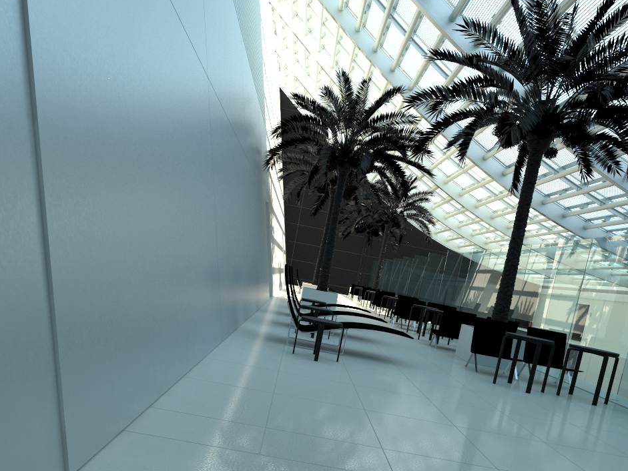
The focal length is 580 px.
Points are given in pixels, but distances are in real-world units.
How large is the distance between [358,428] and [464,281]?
14.8 m

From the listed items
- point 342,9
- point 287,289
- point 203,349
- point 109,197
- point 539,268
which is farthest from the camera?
point 342,9

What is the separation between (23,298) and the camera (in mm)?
2255

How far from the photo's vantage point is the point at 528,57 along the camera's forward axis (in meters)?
10.0

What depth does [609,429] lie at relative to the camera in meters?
6.26

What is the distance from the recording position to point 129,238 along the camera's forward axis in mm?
3678

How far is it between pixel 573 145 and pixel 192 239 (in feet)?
26.5

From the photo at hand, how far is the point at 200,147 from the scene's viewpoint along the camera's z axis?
6705mm

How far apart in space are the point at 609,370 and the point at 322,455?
24.0 feet

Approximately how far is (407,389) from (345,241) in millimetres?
35251

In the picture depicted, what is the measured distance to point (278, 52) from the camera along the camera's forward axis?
35.6m

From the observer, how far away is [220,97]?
879cm

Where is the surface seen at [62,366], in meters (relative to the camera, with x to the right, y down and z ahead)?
(-1.11, 0.57, 2.49)

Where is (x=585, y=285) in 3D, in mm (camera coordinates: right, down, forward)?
(4904, 909, 10562)

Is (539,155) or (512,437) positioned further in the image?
(539,155)

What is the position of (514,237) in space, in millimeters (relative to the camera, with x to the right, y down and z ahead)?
(3817, 58, 11277)

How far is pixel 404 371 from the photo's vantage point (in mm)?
7819

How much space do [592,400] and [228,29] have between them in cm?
830

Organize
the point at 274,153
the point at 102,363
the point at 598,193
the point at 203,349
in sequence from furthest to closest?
the point at 598,193 > the point at 274,153 > the point at 203,349 > the point at 102,363

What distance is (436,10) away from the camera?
17.2 m

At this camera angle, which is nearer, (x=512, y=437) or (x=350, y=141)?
(x=512, y=437)

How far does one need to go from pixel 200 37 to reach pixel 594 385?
7846mm

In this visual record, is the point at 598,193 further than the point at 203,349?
Yes
